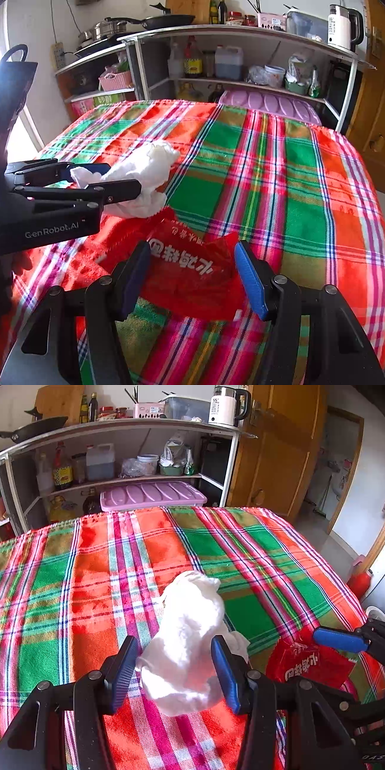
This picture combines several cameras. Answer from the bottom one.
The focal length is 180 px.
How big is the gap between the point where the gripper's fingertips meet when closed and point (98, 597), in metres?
0.078

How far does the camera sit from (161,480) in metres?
1.018

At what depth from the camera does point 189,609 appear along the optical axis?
12.0 cm

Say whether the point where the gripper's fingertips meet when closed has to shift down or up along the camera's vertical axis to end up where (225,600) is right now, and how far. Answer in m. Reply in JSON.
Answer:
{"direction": "up", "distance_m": 0.024}

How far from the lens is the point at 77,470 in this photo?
719 millimetres

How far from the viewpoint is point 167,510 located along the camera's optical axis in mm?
267

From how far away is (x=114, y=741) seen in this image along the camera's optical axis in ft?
0.224

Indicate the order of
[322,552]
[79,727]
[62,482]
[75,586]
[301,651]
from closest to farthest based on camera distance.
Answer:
1. [79,727]
2. [301,651]
3. [75,586]
4. [62,482]
5. [322,552]

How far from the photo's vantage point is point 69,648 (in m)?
0.107

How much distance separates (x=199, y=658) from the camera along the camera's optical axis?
0.104 meters

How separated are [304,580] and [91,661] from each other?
0.254 meters

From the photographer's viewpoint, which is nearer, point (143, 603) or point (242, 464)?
point (143, 603)

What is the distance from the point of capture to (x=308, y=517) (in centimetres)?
226.5

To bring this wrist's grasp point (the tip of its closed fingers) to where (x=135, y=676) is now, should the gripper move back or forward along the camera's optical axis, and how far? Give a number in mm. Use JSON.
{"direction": "back", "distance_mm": 22}

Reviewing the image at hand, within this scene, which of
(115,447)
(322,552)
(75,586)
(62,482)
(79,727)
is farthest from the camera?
(322,552)

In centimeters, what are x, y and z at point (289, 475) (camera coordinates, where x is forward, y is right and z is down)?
(104.6, 72.3, -75.4)

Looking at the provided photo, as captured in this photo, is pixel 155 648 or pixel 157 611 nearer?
pixel 155 648

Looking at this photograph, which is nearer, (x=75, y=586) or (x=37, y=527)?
(x=75, y=586)

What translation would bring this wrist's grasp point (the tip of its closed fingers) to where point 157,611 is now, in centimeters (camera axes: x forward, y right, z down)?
(2.0, -1.7, -1.7)

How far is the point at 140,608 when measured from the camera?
14.6 centimetres

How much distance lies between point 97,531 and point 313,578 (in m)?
0.307

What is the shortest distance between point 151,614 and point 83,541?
5.57 inches

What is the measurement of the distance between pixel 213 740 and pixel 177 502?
2.921ft

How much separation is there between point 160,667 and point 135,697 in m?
0.030

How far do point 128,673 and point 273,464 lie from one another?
4.291ft

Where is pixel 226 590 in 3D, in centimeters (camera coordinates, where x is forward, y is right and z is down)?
(17.7, 3.3, 1.3)

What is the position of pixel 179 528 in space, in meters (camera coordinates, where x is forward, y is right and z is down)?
(0.236, -0.016, -0.065)
